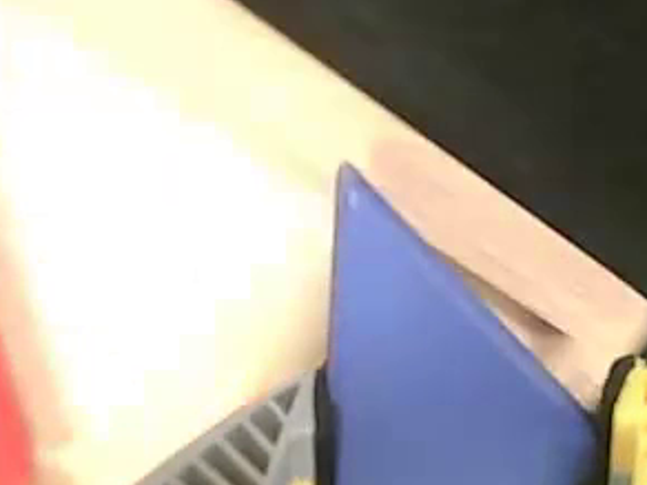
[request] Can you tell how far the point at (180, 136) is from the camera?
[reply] 5.1 inches, roughly.
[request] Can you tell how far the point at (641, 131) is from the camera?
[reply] 5.7 inches, roughly.
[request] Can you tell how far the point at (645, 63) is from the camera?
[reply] 5.6 inches, roughly.
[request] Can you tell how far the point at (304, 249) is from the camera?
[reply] 5.4 inches, roughly.
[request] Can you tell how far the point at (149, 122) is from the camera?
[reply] 5.0 inches, roughly.
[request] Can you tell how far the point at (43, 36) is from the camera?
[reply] 4.8 inches, roughly.
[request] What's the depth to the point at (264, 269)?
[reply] 5.4 inches or so.
